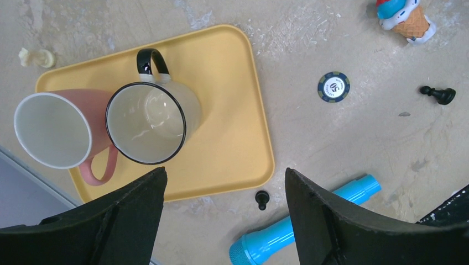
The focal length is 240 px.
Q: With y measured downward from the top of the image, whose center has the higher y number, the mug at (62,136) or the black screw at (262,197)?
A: The black screw.
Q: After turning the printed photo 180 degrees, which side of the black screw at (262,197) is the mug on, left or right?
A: Right.
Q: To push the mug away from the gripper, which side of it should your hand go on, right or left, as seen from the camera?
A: Right.
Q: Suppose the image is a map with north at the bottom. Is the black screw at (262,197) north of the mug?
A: Yes.
